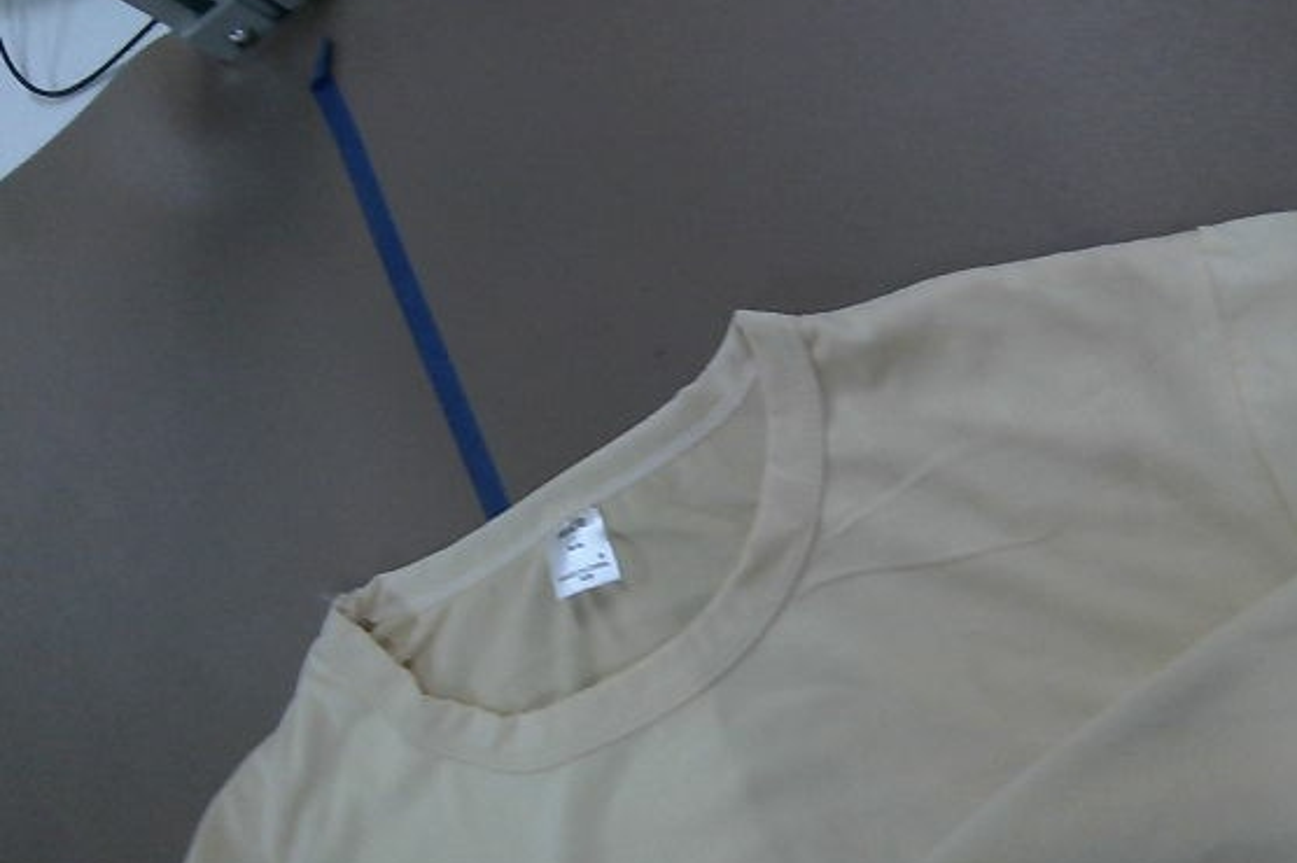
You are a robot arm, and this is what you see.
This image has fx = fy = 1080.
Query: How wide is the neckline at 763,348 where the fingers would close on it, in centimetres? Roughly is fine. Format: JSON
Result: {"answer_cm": 9}
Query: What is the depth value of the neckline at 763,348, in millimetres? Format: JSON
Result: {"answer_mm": 356}
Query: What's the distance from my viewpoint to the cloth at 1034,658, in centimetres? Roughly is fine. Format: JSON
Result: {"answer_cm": 31}
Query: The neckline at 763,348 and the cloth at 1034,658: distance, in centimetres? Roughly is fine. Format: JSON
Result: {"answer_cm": 13}
